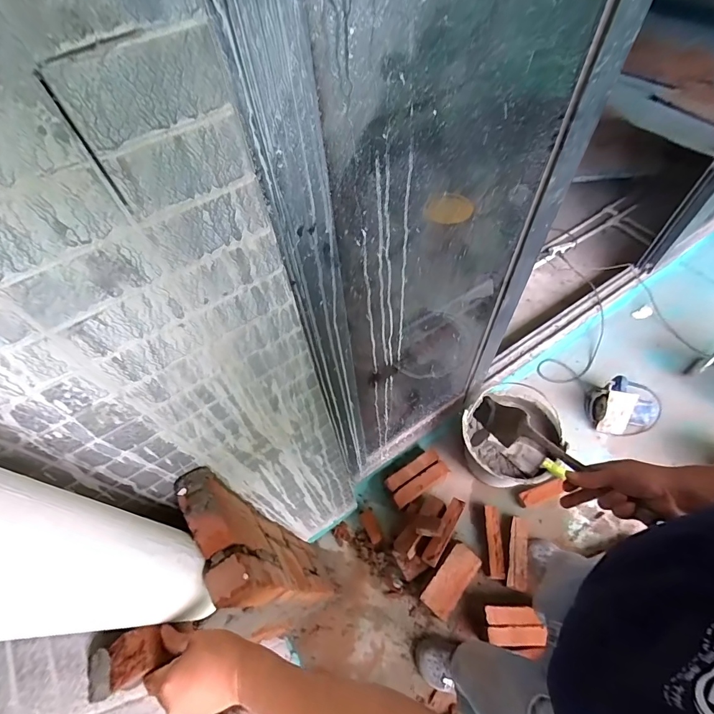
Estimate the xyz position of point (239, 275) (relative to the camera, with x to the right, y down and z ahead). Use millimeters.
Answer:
(-113, -77, 361)

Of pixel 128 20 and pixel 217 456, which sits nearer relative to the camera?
pixel 128 20

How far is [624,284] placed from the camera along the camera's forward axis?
1.84 meters

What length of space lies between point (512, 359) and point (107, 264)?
1.56 metres

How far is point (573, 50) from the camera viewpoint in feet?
1.74

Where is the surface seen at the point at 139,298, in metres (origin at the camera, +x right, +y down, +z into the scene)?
(-0.184, -0.049, 0.318)

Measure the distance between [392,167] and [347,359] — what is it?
0.35 meters

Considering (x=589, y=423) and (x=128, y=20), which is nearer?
(x=128, y=20)

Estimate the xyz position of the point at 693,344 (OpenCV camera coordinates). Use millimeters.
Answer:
(1542, -55, 1743)

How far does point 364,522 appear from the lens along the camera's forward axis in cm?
133.1

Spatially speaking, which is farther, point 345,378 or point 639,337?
point 639,337

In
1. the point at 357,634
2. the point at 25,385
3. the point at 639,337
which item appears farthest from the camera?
the point at 639,337

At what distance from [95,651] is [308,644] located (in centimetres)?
92.7

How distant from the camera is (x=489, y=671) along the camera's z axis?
2.124 ft

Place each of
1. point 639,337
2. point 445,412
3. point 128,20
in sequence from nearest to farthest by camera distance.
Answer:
1. point 128,20
2. point 445,412
3. point 639,337

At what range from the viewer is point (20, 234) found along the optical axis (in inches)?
9.46

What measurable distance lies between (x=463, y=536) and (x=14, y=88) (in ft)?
4.80

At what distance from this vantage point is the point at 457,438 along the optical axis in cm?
145.5

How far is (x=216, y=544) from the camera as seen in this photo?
1.667 ft

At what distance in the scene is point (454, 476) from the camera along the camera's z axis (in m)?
1.41

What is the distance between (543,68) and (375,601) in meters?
1.38

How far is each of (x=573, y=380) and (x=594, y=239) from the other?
1.00 metres

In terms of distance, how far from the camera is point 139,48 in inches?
8.40
